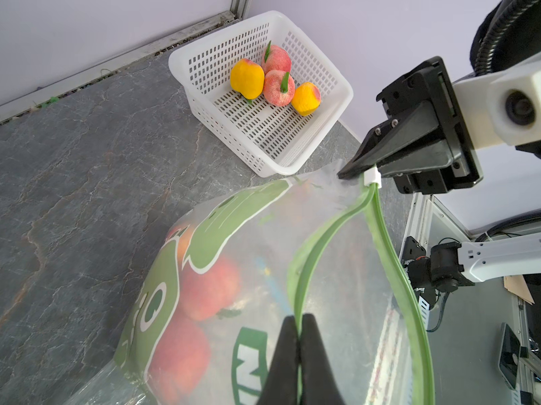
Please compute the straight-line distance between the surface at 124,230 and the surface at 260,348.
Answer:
0.332 m.
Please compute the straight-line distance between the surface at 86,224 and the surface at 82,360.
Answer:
0.161 m.
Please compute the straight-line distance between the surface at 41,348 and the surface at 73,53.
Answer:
0.410 m.
